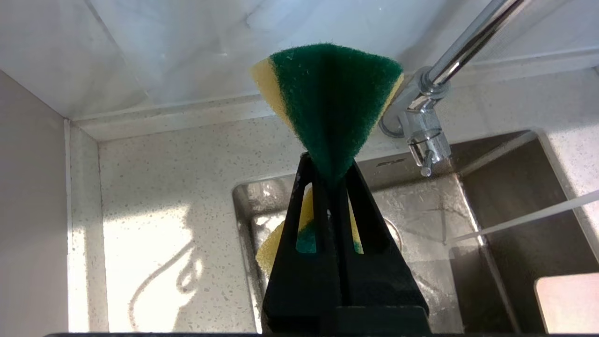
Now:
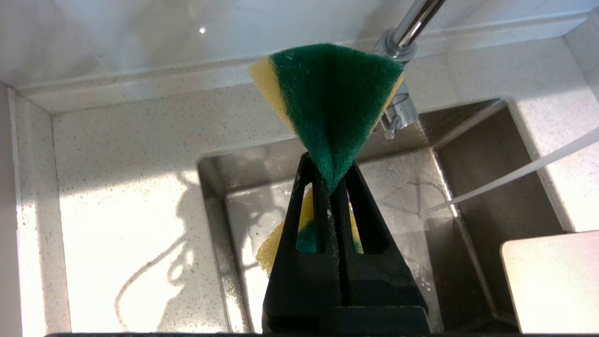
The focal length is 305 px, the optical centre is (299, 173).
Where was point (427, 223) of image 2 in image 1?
[452, 251]
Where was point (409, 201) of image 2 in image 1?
[433, 228]
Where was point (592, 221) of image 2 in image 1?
out of view
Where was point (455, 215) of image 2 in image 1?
[481, 244]
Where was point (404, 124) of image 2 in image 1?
[437, 159]
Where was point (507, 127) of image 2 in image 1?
[538, 159]
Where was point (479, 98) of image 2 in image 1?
[509, 130]
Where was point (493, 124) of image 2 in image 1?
[522, 155]
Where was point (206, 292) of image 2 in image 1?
[239, 320]
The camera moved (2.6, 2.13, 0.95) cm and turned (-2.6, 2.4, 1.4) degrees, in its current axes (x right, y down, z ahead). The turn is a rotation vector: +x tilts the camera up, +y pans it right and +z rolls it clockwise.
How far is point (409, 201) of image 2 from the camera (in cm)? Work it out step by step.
In image 1: (433, 228)
Lens distortion: small
Corrected for the turn = (433, 228) rotated by (2.6, -2.4, -1.4) degrees = (418, 210)
Parallax in x = 418 - 409 = 9 px, too small to triangulate
Estimated depth: about 64.2 cm
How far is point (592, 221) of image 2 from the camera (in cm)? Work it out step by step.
In image 1: out of view, so can't triangulate
Estimated depth: about 47.7 cm
